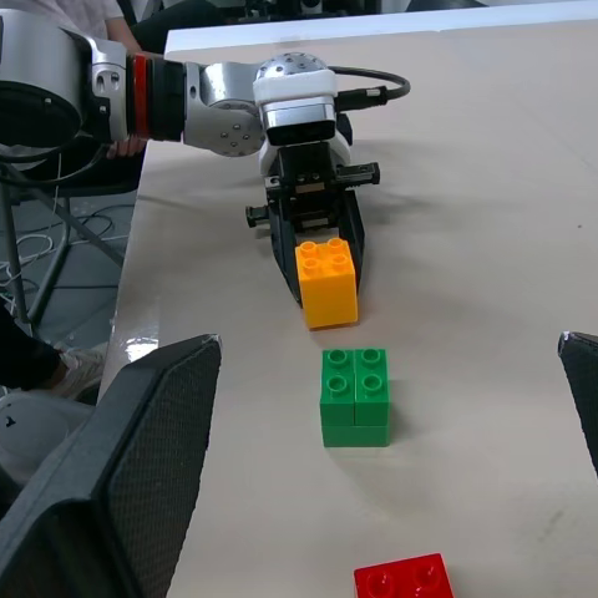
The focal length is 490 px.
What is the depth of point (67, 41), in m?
0.307
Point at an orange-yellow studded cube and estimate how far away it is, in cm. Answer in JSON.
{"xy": [327, 270], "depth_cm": 27.0}
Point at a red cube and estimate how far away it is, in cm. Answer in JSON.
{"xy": [412, 578], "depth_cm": 16.3}
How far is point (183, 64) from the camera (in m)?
0.346
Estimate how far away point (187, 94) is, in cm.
34.0
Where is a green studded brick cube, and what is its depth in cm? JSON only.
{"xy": [338, 398], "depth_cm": 21.4}
